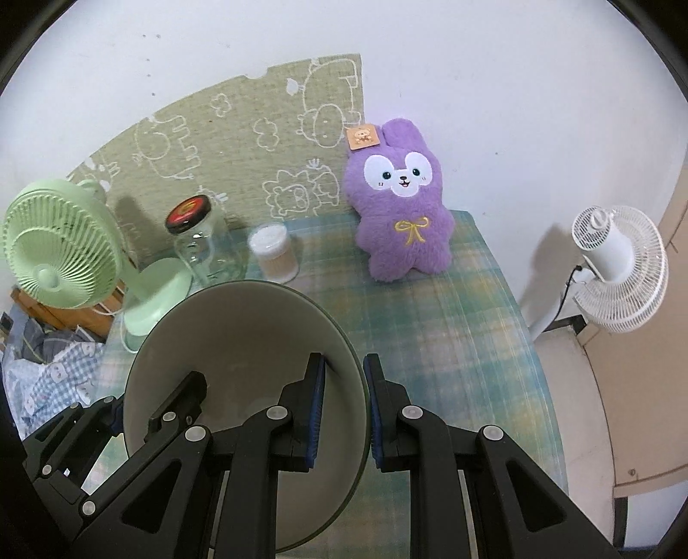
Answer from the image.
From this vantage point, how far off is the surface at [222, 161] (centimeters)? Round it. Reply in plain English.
Along the camera's viewing axis, the surface at [222, 161] is 35cm out.
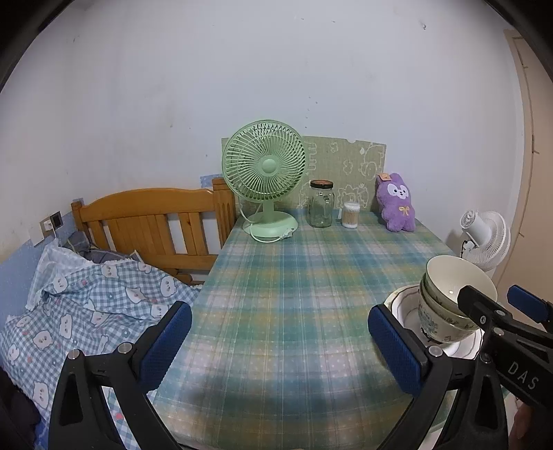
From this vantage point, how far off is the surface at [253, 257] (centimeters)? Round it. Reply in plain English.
Along the camera's viewing axis, the surface at [253, 257] is 51cm out.
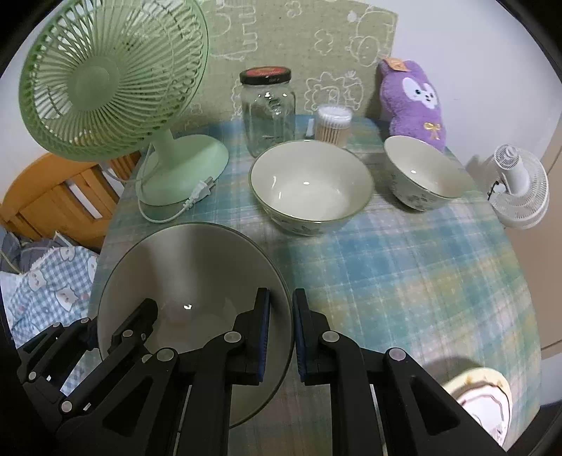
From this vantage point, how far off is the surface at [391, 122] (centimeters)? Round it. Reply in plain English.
Along the camera's viewing axis, the surface at [391, 122] is 32cm out.
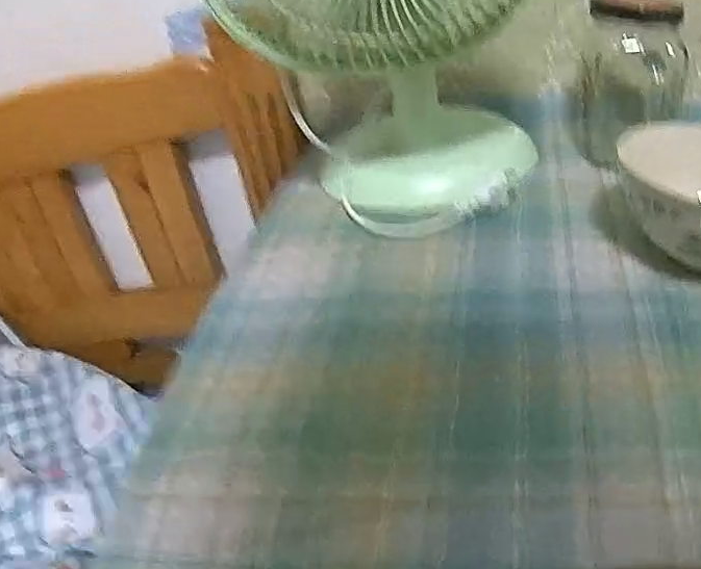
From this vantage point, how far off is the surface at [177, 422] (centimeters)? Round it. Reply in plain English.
Along the camera's viewing axis, the surface at [177, 422] is 33cm out.
